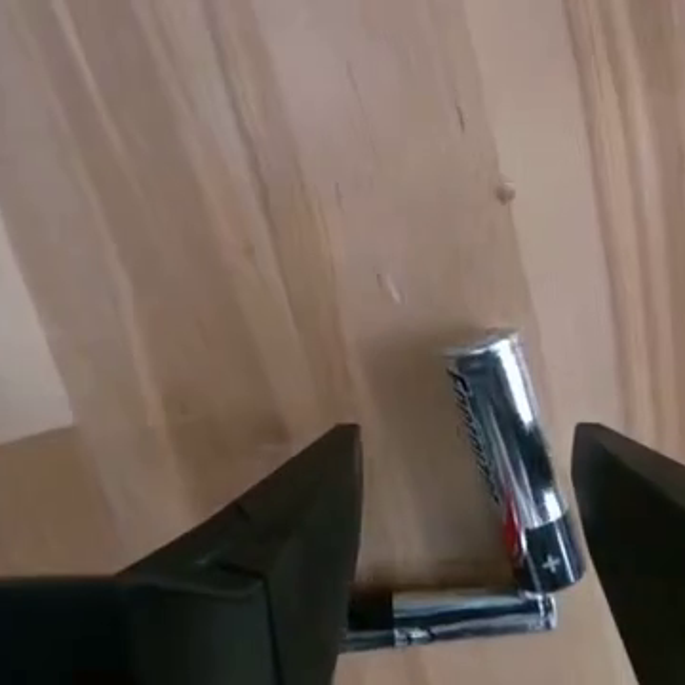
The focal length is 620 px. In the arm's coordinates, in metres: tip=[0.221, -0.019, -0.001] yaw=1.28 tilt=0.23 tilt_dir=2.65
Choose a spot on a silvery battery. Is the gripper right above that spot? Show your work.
Silvery battery: at (512, 457)
Going straight down, the gripper lands at: (473, 444)
Error right in the picture ≈ 0.007 m
Error up in the picture ≈ -0.003 m
Picture right, in the arm's axes = (cos(yaw), sin(yaw)) = (cos(1.28), sin(1.28)) = (0.287, 0.958)
Picture up, in the arm's axes = (-sin(yaw), cos(yaw)) = (-0.958, 0.287)
Move = error right × picture right + error up × picture up = 0.007 × (0.287, 0.958) + (-0.003) × (-0.958, 0.287) = (0.005, 0.006) m
Goal = tip + move = (0.221, -0.019) + (0.005, 0.006) = (0.226, -0.013) m
Length of the move = √(0.005² + 0.006²) = 0.008 m
Lined up (within 0.02 m)? 0.008 < 0.02, so yes
